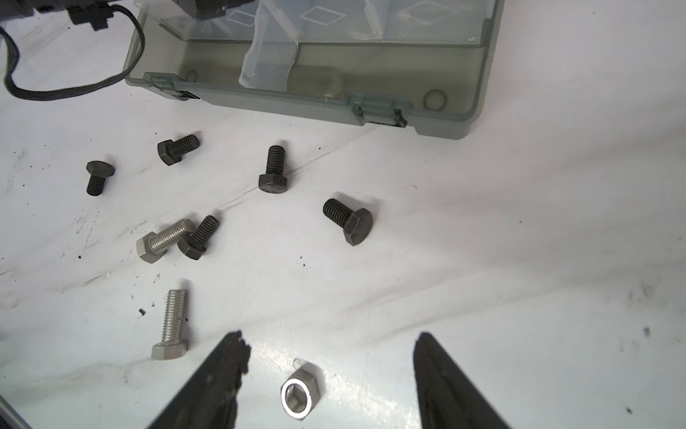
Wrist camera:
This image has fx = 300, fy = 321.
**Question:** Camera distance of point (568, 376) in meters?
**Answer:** 0.173

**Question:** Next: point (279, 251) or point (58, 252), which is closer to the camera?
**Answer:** point (279, 251)

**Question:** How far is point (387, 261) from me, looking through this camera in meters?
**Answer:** 0.208

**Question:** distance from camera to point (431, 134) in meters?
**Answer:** 0.192

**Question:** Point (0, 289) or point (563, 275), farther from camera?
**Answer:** point (0, 289)

